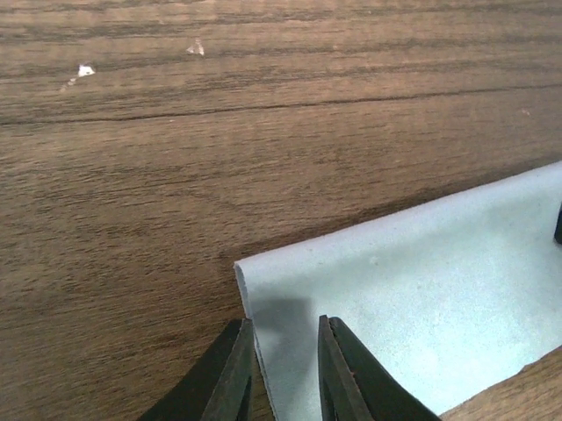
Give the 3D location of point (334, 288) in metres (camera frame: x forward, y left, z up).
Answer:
(0.103, -0.015, -0.022)

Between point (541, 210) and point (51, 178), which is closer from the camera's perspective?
point (51, 178)

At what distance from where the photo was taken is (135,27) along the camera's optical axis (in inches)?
4.19

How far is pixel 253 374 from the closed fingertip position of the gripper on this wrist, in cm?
1.4

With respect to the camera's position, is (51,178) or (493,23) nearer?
(51,178)

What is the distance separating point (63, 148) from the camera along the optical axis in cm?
9.5

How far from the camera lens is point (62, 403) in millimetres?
85

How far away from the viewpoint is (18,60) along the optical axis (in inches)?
3.78

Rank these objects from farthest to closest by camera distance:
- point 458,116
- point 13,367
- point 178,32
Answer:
point 458,116 → point 178,32 → point 13,367

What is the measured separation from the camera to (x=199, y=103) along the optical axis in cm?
10.7

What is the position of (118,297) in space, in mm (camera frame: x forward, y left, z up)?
(92, 45, -23)

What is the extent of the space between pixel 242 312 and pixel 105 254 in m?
0.041

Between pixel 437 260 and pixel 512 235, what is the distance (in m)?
0.034

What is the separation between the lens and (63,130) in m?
0.096

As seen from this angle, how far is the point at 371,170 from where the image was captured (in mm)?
119

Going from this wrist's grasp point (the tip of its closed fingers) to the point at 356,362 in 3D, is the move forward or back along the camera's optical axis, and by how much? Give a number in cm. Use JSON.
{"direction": "back", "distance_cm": 2.9}

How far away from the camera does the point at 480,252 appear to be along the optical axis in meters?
0.119

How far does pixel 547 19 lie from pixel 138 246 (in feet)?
0.651

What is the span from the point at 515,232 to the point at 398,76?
0.072 metres

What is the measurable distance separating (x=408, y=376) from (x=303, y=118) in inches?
3.55

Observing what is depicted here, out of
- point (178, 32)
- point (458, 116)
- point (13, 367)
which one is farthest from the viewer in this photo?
point (458, 116)

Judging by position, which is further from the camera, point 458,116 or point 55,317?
point 458,116

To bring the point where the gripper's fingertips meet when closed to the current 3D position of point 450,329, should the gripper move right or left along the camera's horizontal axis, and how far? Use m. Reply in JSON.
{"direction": "right", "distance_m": 0.054}

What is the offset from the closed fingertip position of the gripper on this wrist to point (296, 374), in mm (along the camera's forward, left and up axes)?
(5, -3, -12)

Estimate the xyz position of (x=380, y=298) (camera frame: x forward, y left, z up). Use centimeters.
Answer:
(10.8, -3.0, -2.7)

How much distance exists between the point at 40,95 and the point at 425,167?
12.5 cm

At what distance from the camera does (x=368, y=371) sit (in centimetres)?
6.3
